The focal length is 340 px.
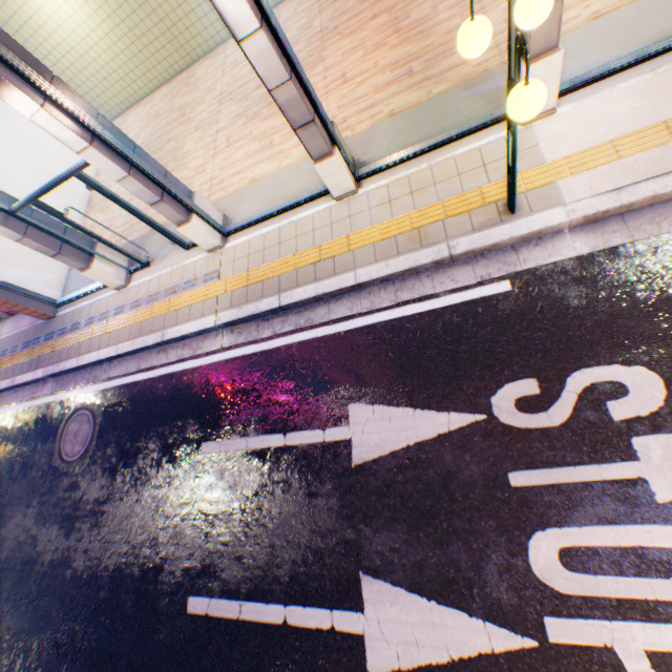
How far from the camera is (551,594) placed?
3.19 m

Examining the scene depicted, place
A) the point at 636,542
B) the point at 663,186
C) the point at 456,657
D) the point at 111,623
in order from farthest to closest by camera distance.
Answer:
the point at 111,623 > the point at 663,186 > the point at 456,657 > the point at 636,542

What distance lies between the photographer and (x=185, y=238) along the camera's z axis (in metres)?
7.45

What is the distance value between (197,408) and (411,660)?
14.9 ft

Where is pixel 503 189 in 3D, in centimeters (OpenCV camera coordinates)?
(225, -197, 451)

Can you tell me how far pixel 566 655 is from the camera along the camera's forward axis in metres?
3.02

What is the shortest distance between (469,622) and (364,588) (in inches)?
44.6

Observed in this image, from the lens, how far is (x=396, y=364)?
459 centimetres

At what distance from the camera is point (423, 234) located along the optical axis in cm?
483

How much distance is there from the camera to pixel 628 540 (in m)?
3.08

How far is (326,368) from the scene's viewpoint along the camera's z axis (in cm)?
506

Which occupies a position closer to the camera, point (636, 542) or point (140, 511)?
point (636, 542)

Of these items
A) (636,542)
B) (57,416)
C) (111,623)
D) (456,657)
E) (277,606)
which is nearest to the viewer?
(636,542)

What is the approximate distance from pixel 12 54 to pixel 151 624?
7704 mm

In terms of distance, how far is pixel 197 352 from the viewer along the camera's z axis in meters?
6.38

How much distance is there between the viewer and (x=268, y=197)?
21.8 feet

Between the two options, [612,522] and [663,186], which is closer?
[612,522]

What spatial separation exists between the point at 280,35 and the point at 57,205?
30.3ft

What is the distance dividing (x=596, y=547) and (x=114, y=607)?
22.1 ft

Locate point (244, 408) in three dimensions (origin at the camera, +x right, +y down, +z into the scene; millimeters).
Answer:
(-1500, 1191, 5484)

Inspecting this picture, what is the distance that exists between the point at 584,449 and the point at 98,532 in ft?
25.0

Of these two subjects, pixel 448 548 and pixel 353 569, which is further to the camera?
pixel 353 569

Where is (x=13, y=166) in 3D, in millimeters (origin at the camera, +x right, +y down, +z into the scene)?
(-8386, -4404, 8727)
